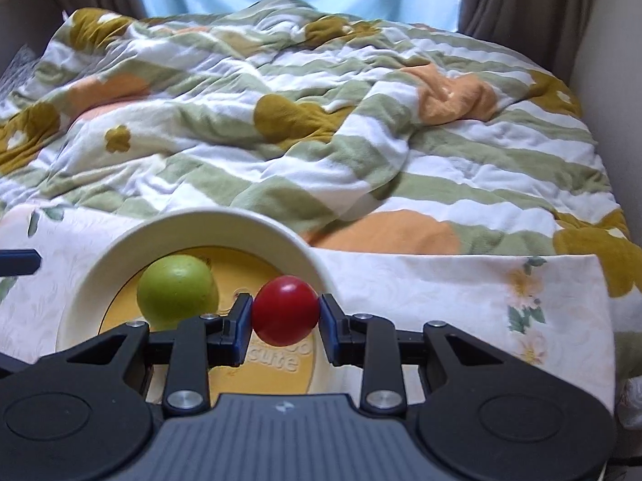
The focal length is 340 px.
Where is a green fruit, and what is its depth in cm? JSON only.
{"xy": [176, 291], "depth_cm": 18.9}
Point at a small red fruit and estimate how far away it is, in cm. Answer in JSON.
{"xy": [286, 310], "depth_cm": 12.5}
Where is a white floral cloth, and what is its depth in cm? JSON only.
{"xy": [460, 287], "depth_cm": 22.5}
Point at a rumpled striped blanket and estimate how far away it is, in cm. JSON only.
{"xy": [278, 124], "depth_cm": 57.5}
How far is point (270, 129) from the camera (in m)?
0.58
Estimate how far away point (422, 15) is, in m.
1.03
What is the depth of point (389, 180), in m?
0.50
